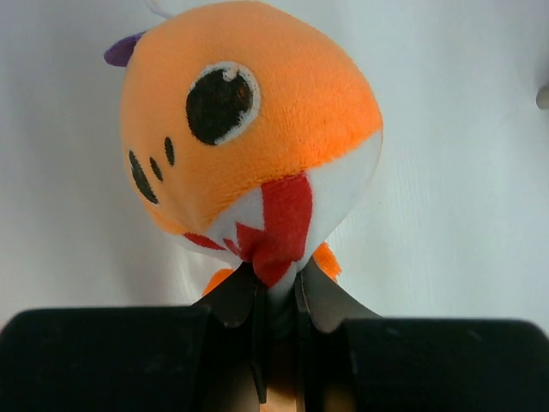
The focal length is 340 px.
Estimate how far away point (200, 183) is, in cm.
9.1
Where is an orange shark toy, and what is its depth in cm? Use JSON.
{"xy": [252, 124], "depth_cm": 8.5}
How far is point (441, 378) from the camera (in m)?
0.030
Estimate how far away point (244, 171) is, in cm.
8.6
